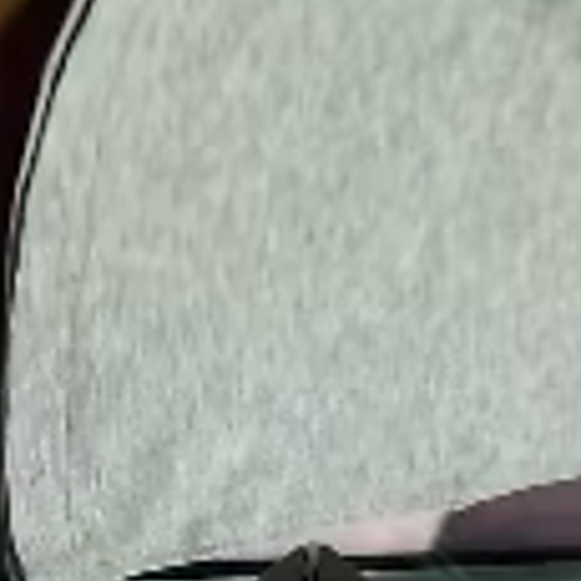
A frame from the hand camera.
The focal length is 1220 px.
Operator: which is deeper the point at <517, 507> or the point at <174, 396>
Robot: point at <517, 507>
Operator: Not the pixel distance, the real one: how far is the point at <179, 437> from the point at <517, 507> in cm?
Robot: 11.7
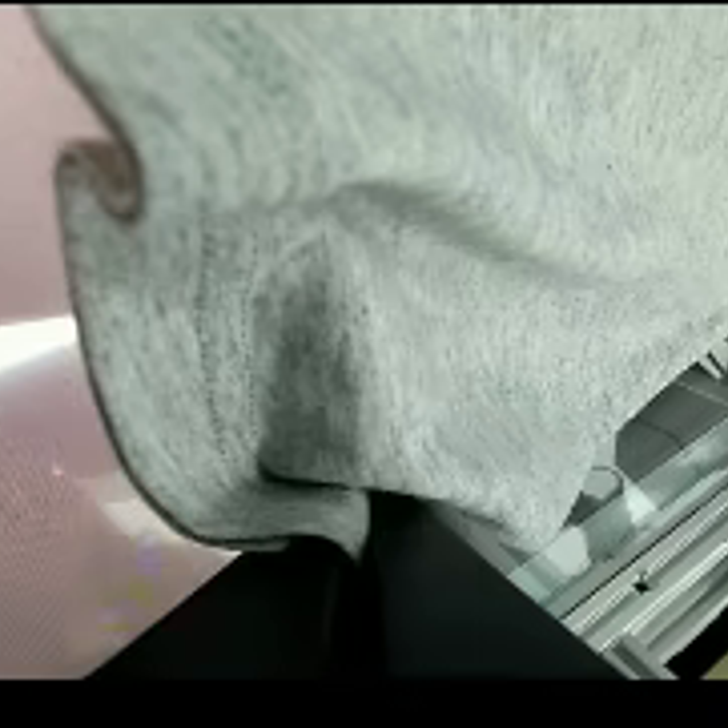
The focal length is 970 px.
Operator: which is deeper the point at <709, 540> or the point at <697, 641>
Robot: point at <697, 641>
Operator: Not the pixel distance, the real one: how far is the point at <709, 540> from the point at <697, 641> in cm?
Robot: 18.7
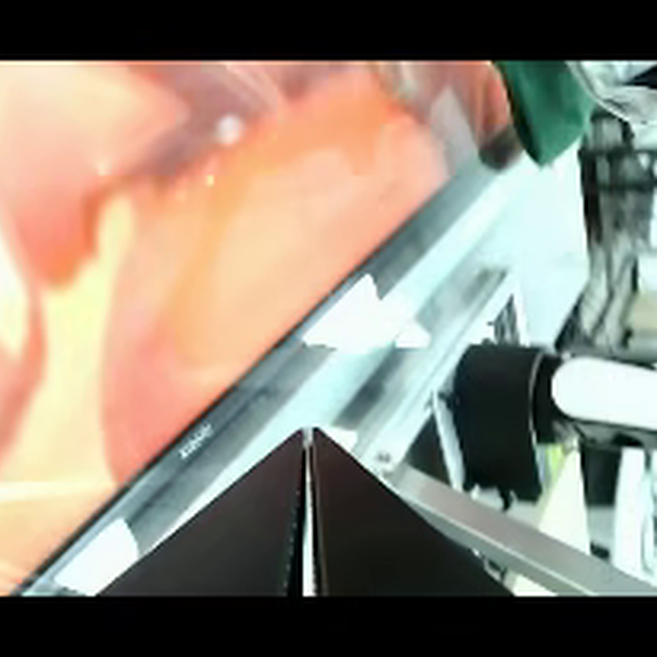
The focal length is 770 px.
Operator: which is deeper the point at <636, 492> or the point at <508, 553>
Robot: point at <636, 492>
Operator: Not the pixel distance, the real one: how far is the point at <272, 349> from the point at <218, 413> in cm?
Robot: 6.5
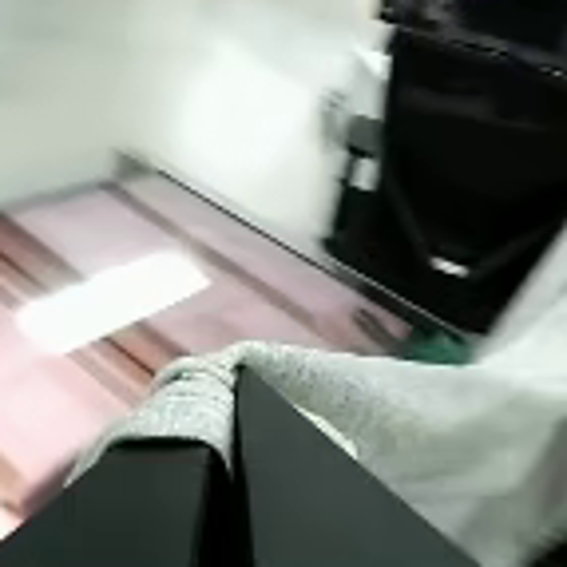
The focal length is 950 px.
Operator: Not the pixel distance, the real one: how far is the point at <21, 271> from the point at <89, 243> in cm?
Robot: 12.7
